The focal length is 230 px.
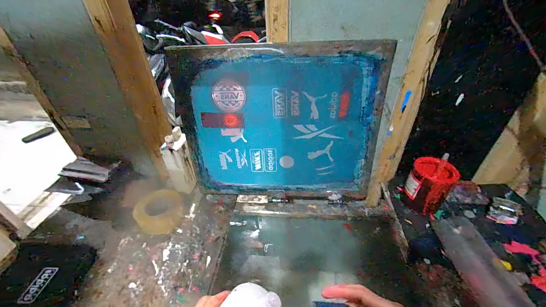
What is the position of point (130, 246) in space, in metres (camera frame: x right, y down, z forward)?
(-0.405, 0.263, 0.662)

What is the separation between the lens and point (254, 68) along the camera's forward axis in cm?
57.7

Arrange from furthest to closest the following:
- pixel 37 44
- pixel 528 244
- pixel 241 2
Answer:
pixel 241 2
pixel 37 44
pixel 528 244

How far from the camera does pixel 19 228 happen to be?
54.82 inches

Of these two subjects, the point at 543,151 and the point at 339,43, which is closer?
the point at 339,43

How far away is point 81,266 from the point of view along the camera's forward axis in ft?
1.987

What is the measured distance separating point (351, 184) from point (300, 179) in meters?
0.156

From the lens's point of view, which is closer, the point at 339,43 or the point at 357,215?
the point at 339,43

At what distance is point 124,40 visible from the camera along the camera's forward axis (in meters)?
0.646

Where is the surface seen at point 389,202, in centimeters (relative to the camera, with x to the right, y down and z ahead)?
(36.8, 15.4, 74.0)

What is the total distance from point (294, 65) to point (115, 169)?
0.702 meters

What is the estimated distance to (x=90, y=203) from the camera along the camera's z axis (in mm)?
767

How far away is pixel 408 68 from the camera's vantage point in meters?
0.586

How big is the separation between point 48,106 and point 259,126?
70.2 centimetres

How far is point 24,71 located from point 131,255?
628mm

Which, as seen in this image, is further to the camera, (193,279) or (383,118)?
(383,118)

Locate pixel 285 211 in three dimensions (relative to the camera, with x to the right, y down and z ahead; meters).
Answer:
(0.042, 0.187, 0.754)

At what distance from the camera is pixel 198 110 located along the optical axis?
0.635m

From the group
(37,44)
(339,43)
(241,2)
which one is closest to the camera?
(339,43)

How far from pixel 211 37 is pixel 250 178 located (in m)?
1.019

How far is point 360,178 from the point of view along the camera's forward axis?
707 mm

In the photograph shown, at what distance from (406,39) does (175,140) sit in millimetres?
675

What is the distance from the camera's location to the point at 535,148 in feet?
2.294
